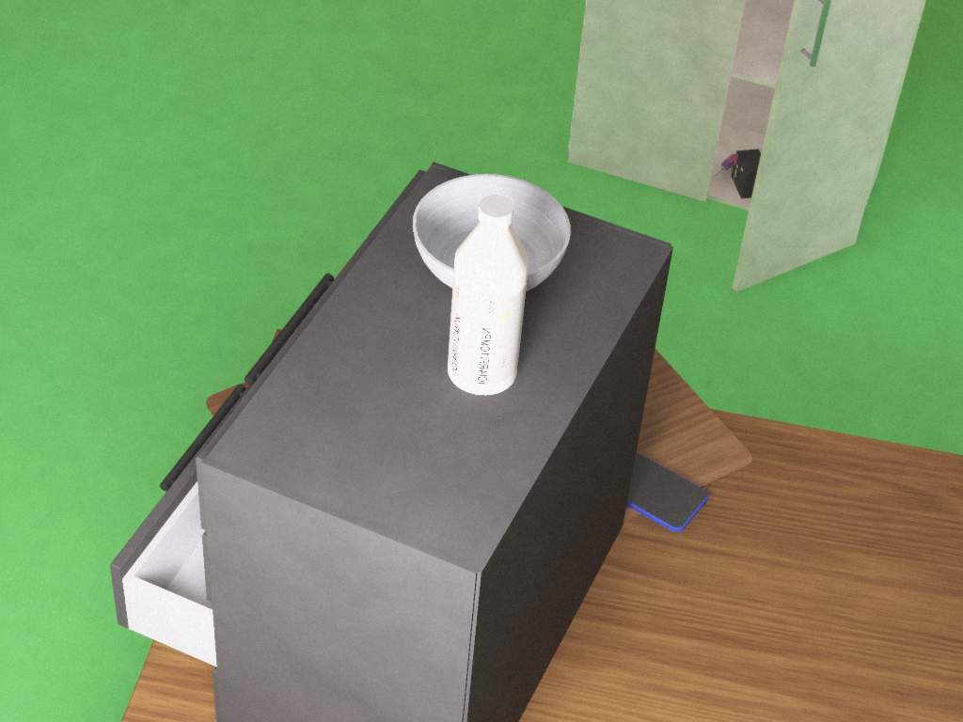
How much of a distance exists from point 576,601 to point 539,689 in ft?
0.366

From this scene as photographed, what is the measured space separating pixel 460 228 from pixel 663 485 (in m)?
0.531

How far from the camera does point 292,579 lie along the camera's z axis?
170.0cm

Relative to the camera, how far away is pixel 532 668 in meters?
1.966

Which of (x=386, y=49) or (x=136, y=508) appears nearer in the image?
(x=136, y=508)

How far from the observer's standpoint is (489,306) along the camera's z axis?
1.635 metres

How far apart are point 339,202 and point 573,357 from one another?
1.843m

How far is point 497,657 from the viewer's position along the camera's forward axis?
1.764 metres

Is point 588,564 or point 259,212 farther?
point 259,212

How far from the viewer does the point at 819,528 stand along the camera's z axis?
221.4cm

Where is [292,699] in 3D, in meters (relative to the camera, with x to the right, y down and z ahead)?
(-0.188, 0.338, 1.842)

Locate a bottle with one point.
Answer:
[488, 302]

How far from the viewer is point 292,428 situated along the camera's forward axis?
1.675 meters

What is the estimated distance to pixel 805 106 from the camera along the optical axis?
3.163 m

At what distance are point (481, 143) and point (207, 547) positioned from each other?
2.058 metres

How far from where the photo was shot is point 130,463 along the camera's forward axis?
3056mm

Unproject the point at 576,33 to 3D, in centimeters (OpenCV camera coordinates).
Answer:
(20.3, -70.3, 396.9)

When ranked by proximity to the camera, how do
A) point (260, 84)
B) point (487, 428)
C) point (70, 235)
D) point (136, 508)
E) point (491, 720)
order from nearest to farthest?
point (487, 428), point (491, 720), point (136, 508), point (70, 235), point (260, 84)
